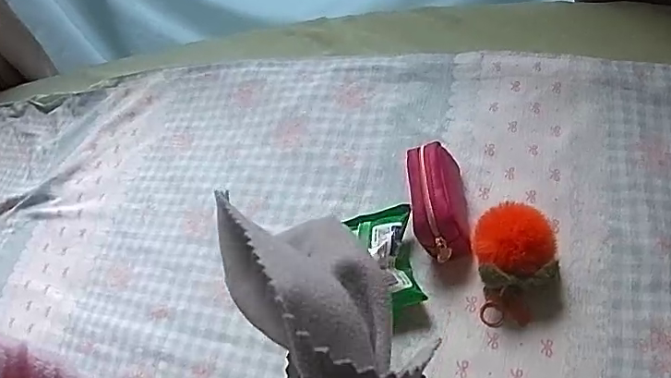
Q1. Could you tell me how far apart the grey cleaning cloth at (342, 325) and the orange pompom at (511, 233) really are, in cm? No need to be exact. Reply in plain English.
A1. Between the grey cleaning cloth at (342, 325) and the orange pompom at (511, 233), the distance is 38 centimetres.

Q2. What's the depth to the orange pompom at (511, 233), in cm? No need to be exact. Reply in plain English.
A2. The camera sees the orange pompom at (511, 233) at a depth of 46 centimetres.

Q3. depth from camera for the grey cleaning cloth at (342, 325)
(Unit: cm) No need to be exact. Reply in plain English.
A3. The grey cleaning cloth at (342, 325) has a depth from the camera of 10 centimetres.

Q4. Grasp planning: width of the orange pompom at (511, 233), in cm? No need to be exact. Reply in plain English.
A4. A grasp on the orange pompom at (511, 233) requires a jaw opening of about 8 centimetres.

